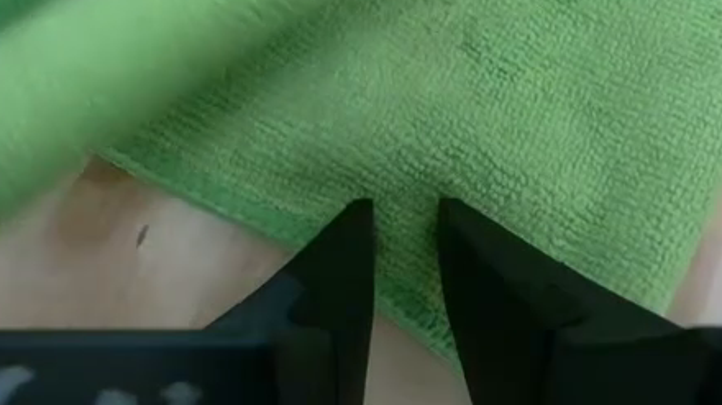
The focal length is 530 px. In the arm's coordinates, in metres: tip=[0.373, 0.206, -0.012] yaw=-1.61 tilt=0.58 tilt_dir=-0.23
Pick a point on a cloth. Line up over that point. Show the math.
Cloth: pixel (404, 233)
Going straight down, the gripper lands at: (399, 224)
Gap right in the picture ≈ -0.002 m
Gap up in the picture ≈ -0.002 m
Picture right, in the arm's axes = (cos(yaw), sin(yaw)) = (cos(-1.61), sin(-1.61)) = (-0.039, -0.999)
Picture up, in the arm's axes = (-sin(yaw), cos(yaw)) = (0.999, -0.039)
Move = gap right × picture right + gap up × picture up = -0.002 × (-0.039, -0.999) + (-0.002) × (0.999, -0.039) = (-0.002, 0.002) m
Target = tip + move = (0.373, 0.206) + (-0.002, 0.002) = (0.371, 0.208) m
Length of the move = √((-0.002)² + 0.002²) = 0.003 m
Lined up to begin with (within 0.02 m)? 0.003 < 0.02, so yes
